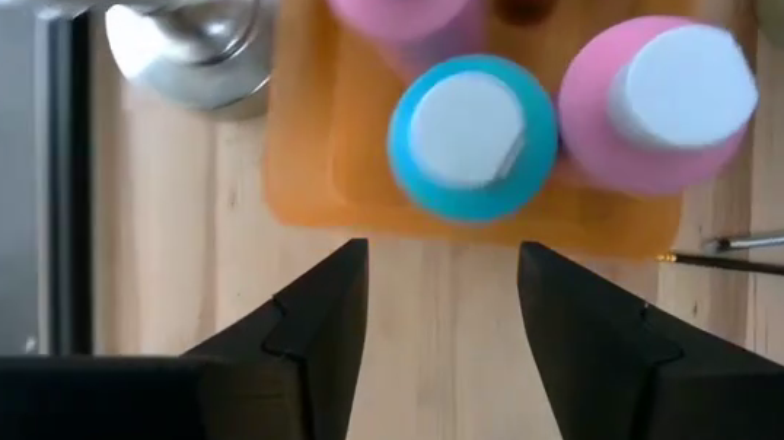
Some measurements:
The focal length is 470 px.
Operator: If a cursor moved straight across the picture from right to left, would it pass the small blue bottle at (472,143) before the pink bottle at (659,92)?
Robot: no
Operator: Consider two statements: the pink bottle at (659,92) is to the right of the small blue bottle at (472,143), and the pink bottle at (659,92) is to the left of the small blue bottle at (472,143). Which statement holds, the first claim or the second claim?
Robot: the first claim
